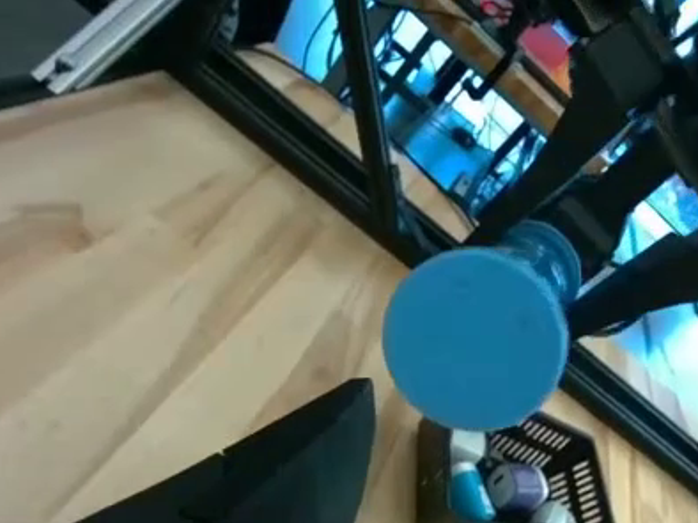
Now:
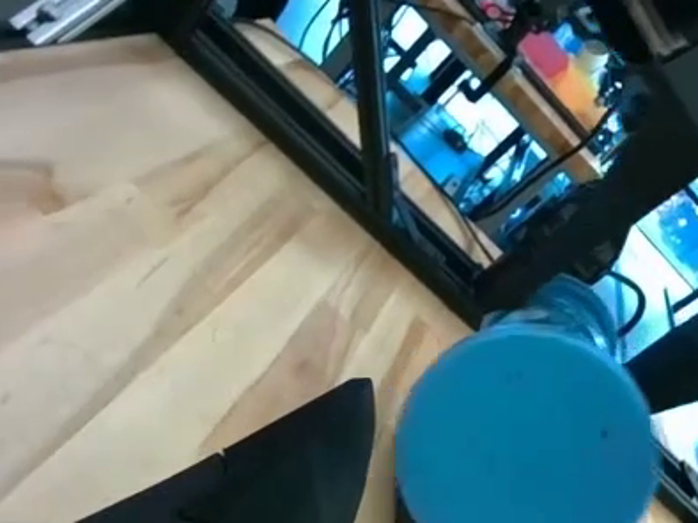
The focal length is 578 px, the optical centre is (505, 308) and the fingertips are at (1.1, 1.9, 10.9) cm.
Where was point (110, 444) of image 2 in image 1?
[150, 457]
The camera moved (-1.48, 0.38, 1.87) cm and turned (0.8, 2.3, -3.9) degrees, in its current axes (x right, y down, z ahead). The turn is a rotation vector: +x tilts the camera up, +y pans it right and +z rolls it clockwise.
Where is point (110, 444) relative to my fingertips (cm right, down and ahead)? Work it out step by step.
In image 1: (150, 457)
Lens distortion: small
With the camera's turn undone = (150, 457) rotated by (-0.8, -2.3, 3.9) degrees = (106, 444)
Disparity in x = 106 − 110 = -4 px, too small to triangulate
Depth by eye ≈ 25.6 cm
Right of the camera ≈ -17.7 cm
Down from the camera ≈ 6.1 cm
Offset = (right, down, depth) − fingertips = (-17.7, 6.1, 25.6) − (1.1, 1.9, 10.9) = (-18.8, 4.2, 14.7) cm
Between the fingers? no
